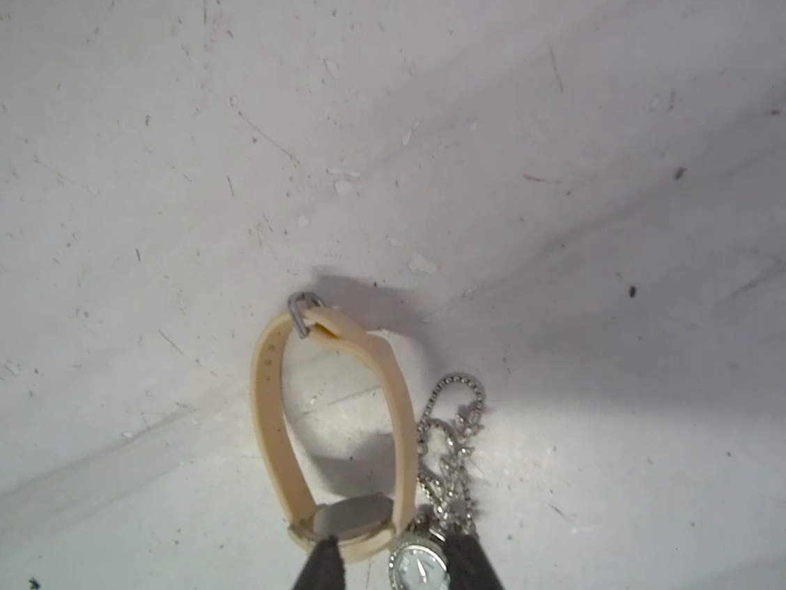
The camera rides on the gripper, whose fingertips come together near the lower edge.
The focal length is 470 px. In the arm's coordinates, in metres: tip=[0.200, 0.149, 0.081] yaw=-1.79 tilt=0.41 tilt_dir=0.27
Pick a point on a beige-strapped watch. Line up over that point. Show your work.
Beige-strapped watch: at (267, 408)
Where the gripper would land: (435, 434)
Offset right in the image ≈ -0.059 m
Offset up in the image ≈ 0.006 m
Image right, in the arm's axes = (cos(yaw), sin(yaw)) = (cos(-1.79), sin(-1.79)) = (-0.217, -0.976)
Image up, in the arm's axes = (-sin(yaw), cos(yaw)) = (0.976, -0.217)
Move = offset right × image right + offset up × image up = -0.059 × (-0.217, -0.976) + 0.006 × (0.976, -0.217) = (0.019, 0.056) m
Target = tip + move = (0.200, 0.149) + (0.019, 0.056) = (0.219, 0.205) m
Length of the move = √(0.019² + 0.056²) = 0.059 m
Lined up already (within 0.02 m)? 0.059 ≥ 0.02, so no
